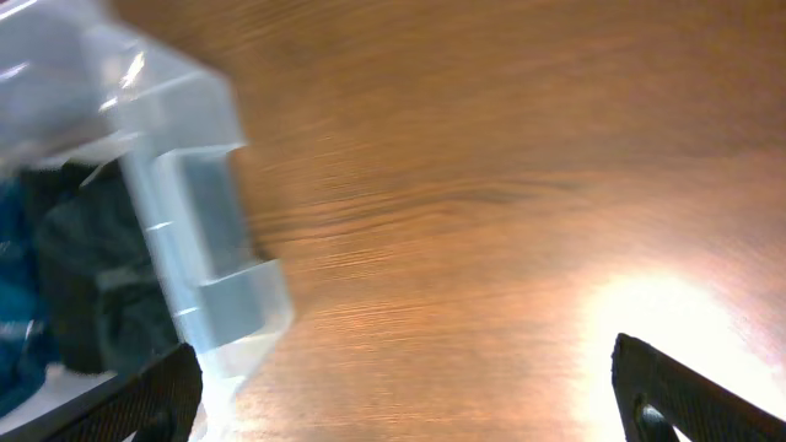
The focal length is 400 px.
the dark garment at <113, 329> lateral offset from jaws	24cm left
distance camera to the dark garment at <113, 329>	34cm
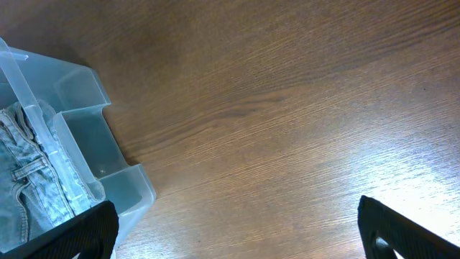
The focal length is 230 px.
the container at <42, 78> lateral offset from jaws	25cm left
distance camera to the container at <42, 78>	31cm
